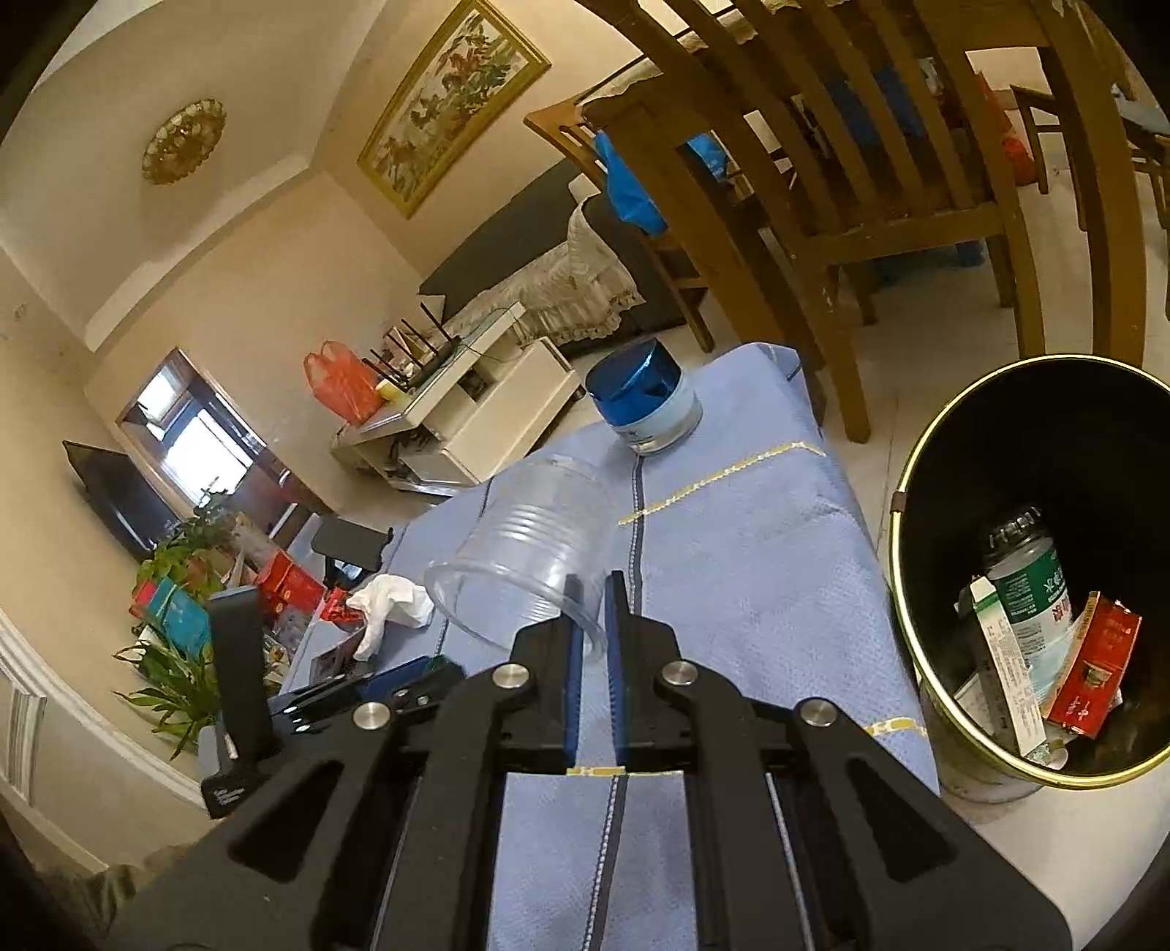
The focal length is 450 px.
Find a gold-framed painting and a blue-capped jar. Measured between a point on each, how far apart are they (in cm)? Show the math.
Gold-framed painting: at (395, 156), depth ≈ 244.0 cm
Blue-capped jar: at (640, 391), depth ≈ 28.0 cm
Offset in the image plane ≈ 264.3 cm
Depth offset = 244.0 - 28.0 = 216.0 cm
Total distance = sqrt(offset in the image plane^2 + depth offset^2) = sqrt(264.3^2 + 216.0^2) = 341.3 cm
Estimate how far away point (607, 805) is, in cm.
14.6
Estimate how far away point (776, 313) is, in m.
0.706
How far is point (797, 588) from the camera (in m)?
0.173
